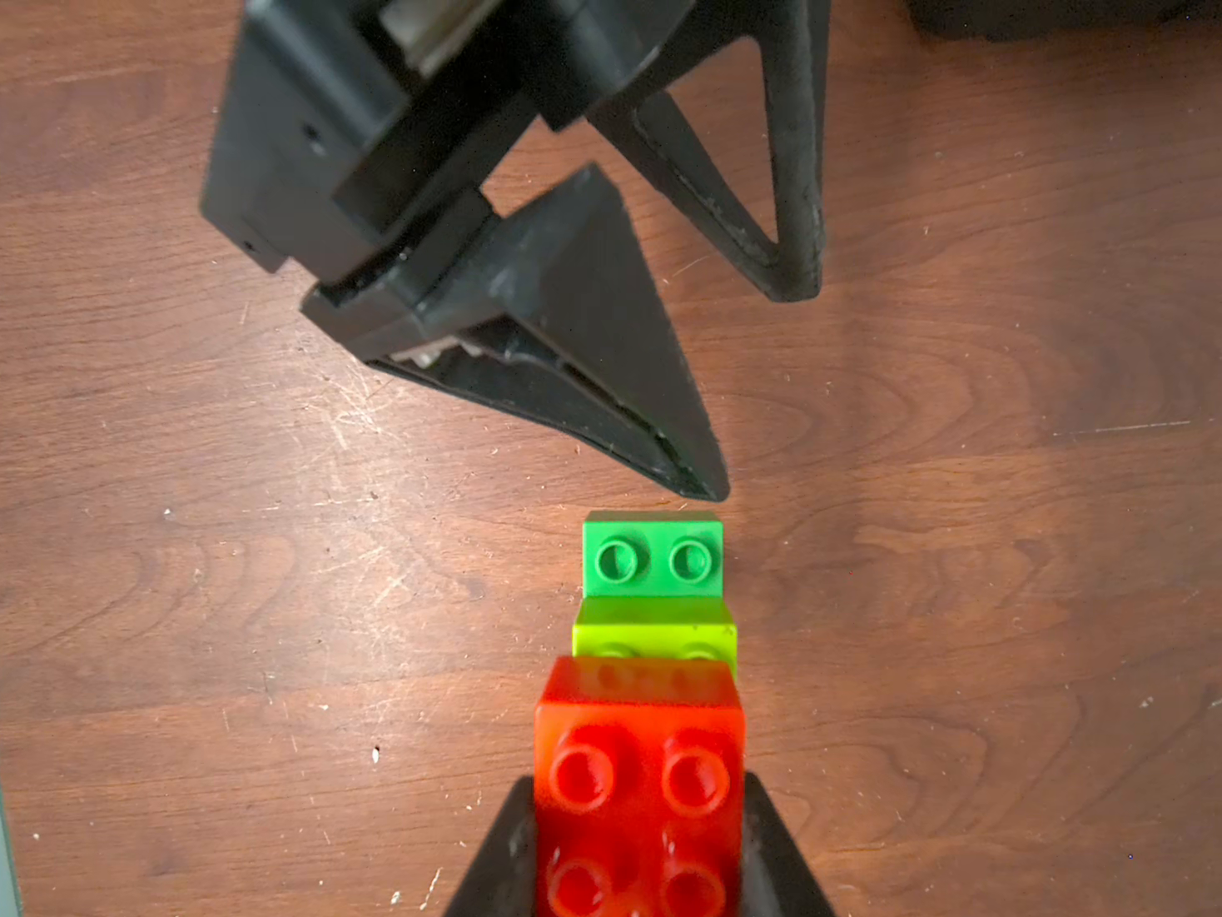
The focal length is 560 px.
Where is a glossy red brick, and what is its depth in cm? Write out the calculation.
Location: (636, 723)
Edge pixels: (539, 827), (740, 832)
Size in the image = sqrt((740 - 539)^2 + (832 - 827)^2) = 201 px
Actual size: about 3.0 cm
Distance = focal length * actual size / size in the image = 560 * 3.0 / 201 = 8.4 cm
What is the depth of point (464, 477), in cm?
22.0
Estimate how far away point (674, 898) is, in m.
0.080
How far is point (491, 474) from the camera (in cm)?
21.9
